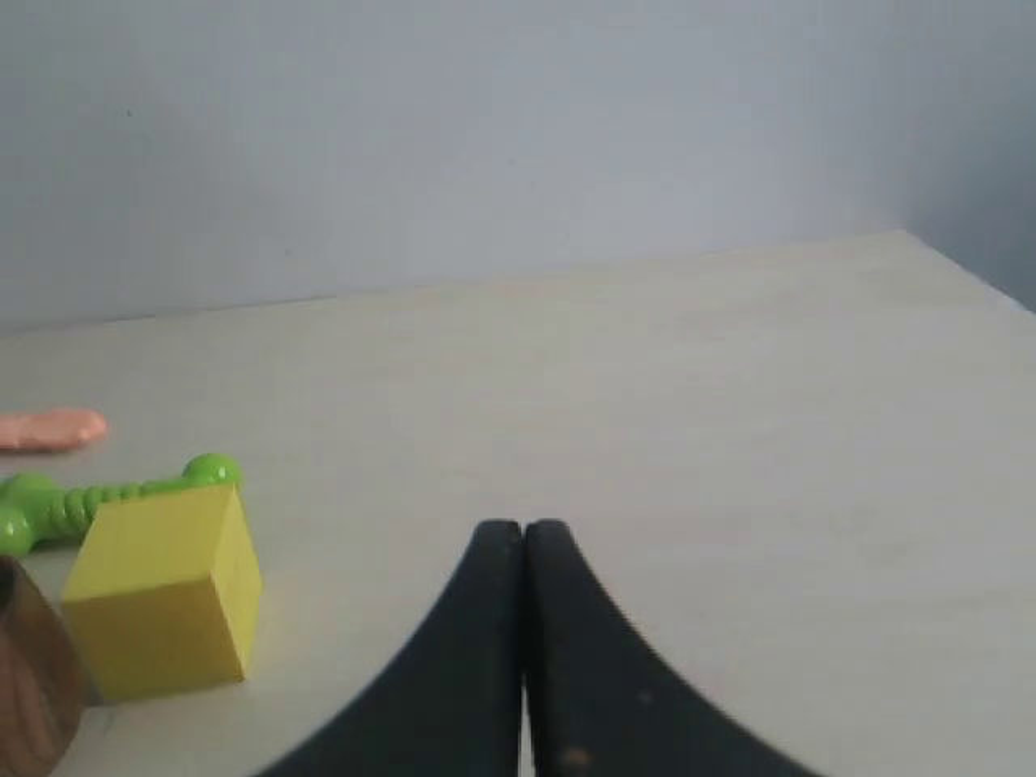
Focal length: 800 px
How broad is the yellow cube, in millimetres? Use a full sentence.
Answer:
The span of the yellow cube from edge to edge is 86 mm.
